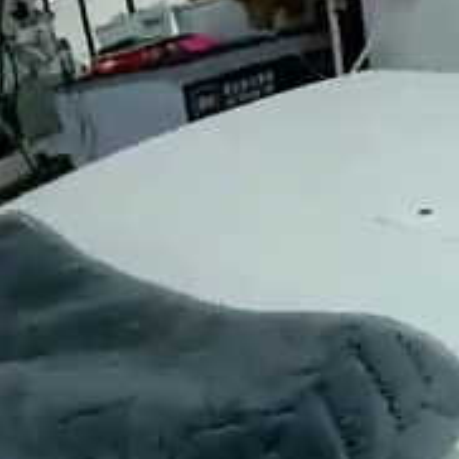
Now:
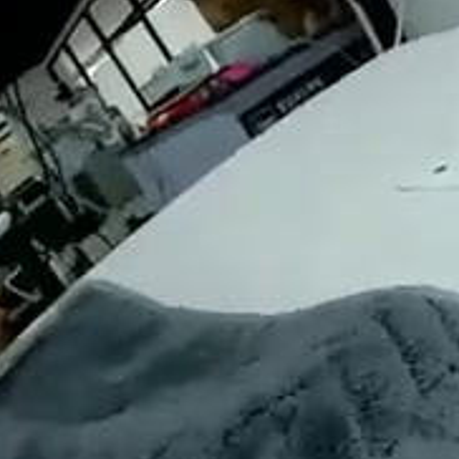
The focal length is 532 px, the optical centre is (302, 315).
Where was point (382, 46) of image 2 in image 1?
[344, 64]
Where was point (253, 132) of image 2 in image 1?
[194, 106]
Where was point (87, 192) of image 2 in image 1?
[6, 115]
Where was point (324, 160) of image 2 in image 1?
[288, 162]
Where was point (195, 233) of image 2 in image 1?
[135, 195]
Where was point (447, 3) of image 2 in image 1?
[424, 44]
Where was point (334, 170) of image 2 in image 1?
[300, 176]
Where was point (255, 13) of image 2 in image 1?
out of view
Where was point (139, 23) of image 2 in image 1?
out of view
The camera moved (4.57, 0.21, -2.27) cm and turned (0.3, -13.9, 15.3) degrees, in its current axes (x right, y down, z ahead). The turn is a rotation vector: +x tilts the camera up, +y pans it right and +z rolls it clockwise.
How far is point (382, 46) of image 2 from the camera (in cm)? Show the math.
In image 1: (344, 64)
Lens distortion: too large to triangulate
Estimated depth ~ 235.4 cm
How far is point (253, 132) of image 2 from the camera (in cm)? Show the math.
In image 1: (194, 106)
Lens distortion: too large to triangulate
Estimated depth ~ 211.8 cm
